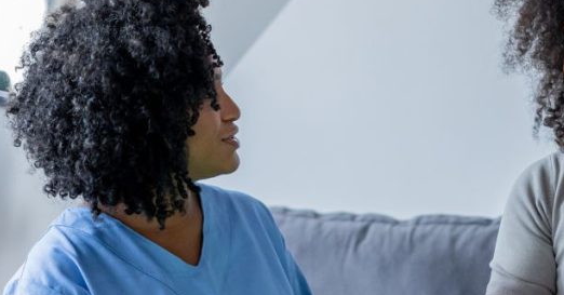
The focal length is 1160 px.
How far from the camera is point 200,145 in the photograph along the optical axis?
1444 millimetres

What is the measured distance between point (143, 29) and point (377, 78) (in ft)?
3.26

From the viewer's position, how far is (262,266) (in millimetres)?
1516

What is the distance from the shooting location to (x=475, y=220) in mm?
1955

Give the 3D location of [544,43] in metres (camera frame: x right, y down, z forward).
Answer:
(0.39, -0.15, 1.69)

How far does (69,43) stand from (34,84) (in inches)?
2.6

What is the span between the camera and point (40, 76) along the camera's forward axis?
54.2 inches

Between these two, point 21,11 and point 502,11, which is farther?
point 21,11

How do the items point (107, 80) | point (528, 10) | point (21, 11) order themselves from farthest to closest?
point (21, 11) → point (528, 10) → point (107, 80)

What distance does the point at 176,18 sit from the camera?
1.42 meters

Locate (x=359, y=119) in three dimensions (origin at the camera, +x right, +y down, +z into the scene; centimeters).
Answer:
(16, -6, 233)

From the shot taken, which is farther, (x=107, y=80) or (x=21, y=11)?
(x=21, y=11)

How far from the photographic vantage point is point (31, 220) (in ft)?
8.63

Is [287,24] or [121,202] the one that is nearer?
[121,202]

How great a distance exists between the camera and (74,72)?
4.40 ft

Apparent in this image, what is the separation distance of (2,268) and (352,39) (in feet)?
3.24

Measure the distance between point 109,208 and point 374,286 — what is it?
642mm

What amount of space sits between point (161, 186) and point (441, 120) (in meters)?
0.98

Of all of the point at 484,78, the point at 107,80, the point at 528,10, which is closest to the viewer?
the point at 107,80

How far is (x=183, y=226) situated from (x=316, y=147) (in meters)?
0.93

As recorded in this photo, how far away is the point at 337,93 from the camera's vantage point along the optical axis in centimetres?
234

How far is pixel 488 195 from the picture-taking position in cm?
221

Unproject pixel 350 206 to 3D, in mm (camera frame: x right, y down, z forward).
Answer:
(140, 121, 2345)
